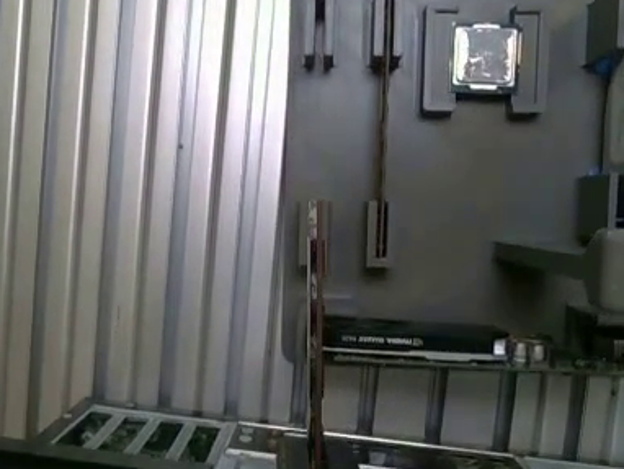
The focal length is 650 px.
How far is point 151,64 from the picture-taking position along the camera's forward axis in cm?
36.4

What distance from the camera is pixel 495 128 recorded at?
0.359 metres

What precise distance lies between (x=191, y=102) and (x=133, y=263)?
0.322ft

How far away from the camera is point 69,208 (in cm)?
36.4

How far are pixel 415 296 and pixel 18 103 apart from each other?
252 mm

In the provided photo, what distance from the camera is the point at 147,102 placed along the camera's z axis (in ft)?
1.194

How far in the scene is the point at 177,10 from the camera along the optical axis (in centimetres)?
36.3

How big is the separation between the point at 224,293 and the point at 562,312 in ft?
0.616

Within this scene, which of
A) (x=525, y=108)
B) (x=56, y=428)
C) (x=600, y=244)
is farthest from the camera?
(x=525, y=108)

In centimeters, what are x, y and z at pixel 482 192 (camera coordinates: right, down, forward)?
(9.3, -2.3, 36.0)

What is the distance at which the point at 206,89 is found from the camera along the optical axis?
0.364 meters

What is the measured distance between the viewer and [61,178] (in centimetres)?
36.4

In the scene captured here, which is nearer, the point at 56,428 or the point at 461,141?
the point at 56,428

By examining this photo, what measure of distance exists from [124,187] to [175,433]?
141 mm

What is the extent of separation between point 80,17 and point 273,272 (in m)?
0.182

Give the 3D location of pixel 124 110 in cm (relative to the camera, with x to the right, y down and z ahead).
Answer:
(-10.7, -7.1, 36.4)

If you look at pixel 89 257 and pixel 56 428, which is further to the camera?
pixel 89 257

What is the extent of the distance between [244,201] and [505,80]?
15.4 cm

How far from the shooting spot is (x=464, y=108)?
359mm

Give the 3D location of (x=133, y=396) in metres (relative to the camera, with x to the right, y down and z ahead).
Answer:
(-0.105, 0.094, 0.368)

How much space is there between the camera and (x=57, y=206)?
1.197 feet

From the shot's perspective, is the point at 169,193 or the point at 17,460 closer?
the point at 17,460

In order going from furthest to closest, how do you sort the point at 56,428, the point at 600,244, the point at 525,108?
the point at 525,108 > the point at 56,428 > the point at 600,244
